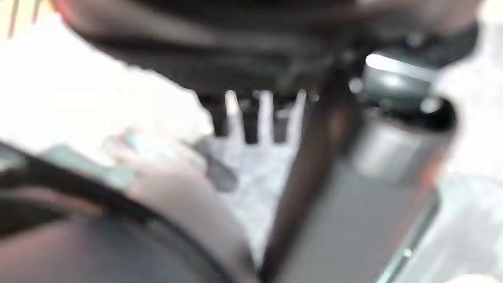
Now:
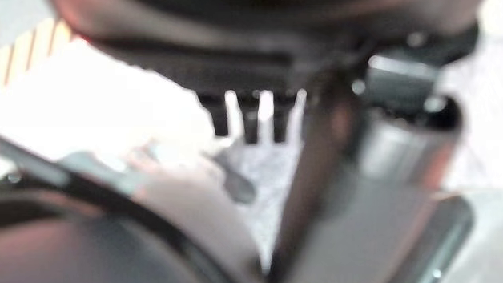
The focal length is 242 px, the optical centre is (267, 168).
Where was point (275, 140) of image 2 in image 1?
on the gripper
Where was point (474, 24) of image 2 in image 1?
on the gripper
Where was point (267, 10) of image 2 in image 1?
on the gripper
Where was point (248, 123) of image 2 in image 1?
on the gripper
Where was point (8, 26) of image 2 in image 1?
out of view
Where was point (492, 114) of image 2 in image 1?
hidden
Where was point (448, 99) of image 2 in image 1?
on the gripper
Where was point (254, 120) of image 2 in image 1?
on the gripper
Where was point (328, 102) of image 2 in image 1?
on the gripper
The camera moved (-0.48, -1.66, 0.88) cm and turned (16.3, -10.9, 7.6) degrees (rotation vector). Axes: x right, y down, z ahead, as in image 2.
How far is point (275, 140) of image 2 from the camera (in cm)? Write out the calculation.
In image 1: it moves with the camera, so can't triangulate
Depth by eye ~ 18.9 cm
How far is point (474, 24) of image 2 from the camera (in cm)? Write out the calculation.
In image 1: it moves with the camera, so can't triangulate
Depth by eye ~ 4.8 cm
